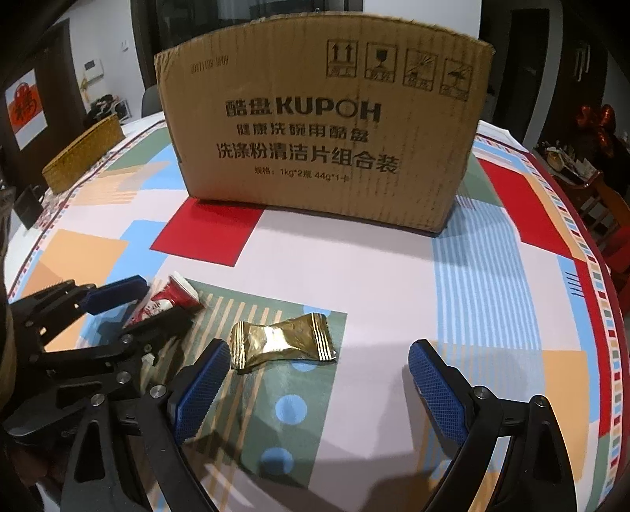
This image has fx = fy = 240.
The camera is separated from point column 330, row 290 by 156 mm.
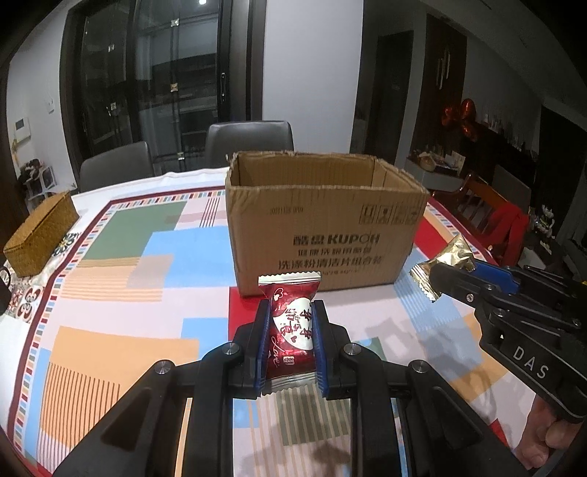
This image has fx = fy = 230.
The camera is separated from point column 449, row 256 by 126 mm.
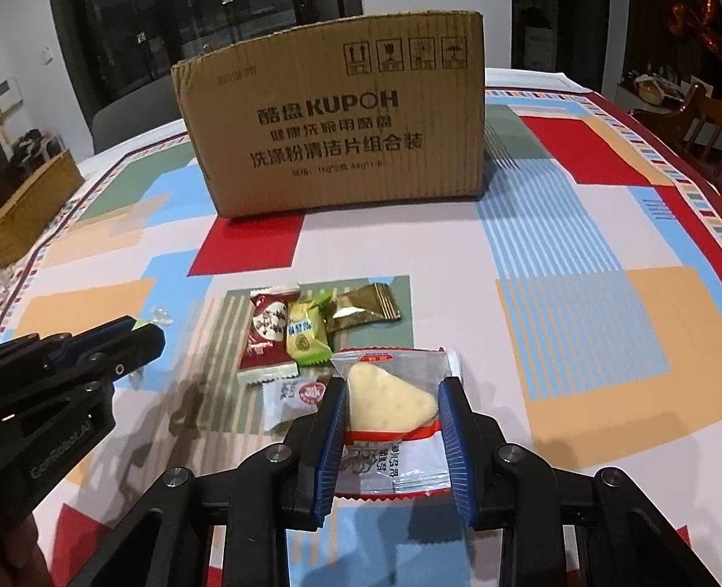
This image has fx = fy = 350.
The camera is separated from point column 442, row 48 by 182 mm.
